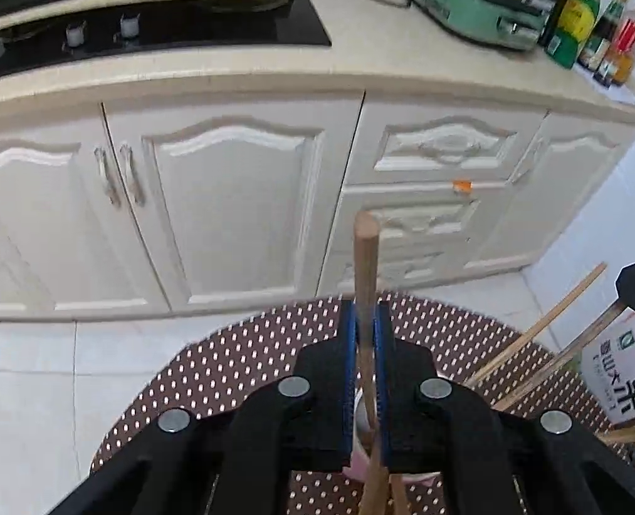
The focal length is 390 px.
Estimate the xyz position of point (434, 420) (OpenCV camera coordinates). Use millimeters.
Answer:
(23, 34, 72)

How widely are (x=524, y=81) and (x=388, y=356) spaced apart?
71.2 centimetres

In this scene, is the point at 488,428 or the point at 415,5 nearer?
the point at 488,428

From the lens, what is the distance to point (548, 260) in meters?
1.18

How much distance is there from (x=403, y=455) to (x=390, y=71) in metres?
0.56

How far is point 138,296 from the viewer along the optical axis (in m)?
0.92

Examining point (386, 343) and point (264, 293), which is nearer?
point (386, 343)

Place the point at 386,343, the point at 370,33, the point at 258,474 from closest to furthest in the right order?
the point at 258,474, the point at 386,343, the point at 370,33

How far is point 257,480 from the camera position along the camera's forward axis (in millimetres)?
57

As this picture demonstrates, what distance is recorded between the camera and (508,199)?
867 mm

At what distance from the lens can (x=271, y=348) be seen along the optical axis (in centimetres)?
35.8

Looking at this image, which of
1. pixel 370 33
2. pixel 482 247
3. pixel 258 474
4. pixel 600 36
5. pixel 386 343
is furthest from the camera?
pixel 482 247

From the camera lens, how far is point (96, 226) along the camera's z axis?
2.223ft

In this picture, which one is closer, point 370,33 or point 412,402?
point 412,402

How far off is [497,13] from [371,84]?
0.33 m

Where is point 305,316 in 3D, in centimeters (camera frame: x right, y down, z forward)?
(-1.2, 5.8, 38.0)

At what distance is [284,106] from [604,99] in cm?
71.9

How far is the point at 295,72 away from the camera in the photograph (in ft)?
1.61

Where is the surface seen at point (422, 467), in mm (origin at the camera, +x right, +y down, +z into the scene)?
(19, 42, 67)

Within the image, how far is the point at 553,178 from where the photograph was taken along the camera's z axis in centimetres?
83.1

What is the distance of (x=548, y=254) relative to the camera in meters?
1.17

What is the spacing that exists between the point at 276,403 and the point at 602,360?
1.06 m

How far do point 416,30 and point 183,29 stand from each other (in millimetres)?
434
